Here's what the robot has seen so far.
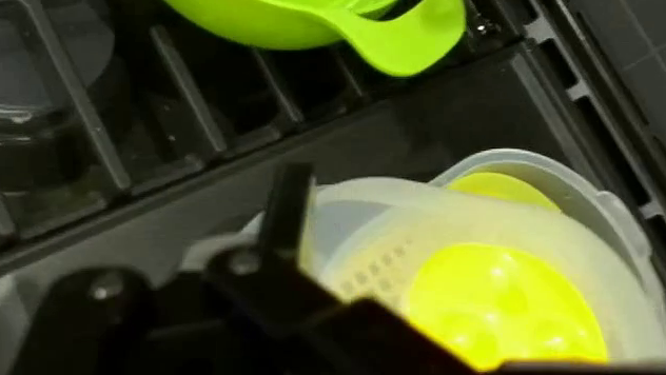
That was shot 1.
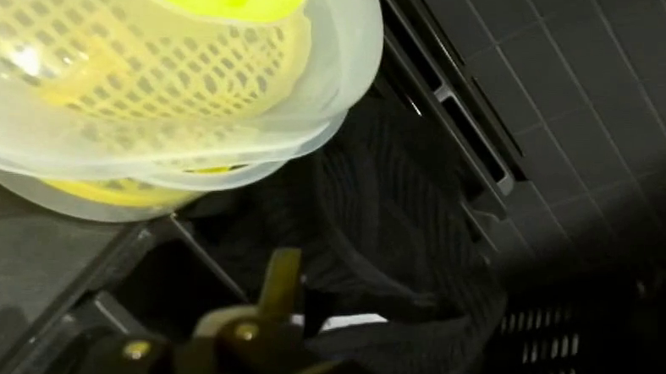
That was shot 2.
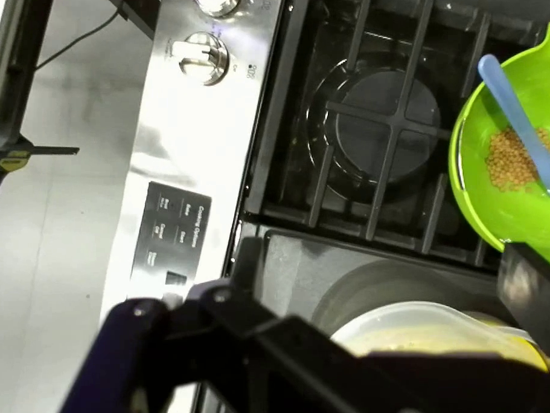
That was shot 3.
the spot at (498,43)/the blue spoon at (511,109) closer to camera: the blue spoon at (511,109)
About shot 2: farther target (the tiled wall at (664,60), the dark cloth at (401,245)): the tiled wall
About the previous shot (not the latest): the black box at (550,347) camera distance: 22.2 inches
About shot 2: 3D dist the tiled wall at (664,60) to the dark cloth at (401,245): 13.6 inches
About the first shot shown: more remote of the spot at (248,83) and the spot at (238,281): the spot at (248,83)
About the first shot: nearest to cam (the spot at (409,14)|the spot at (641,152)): the spot at (409,14)
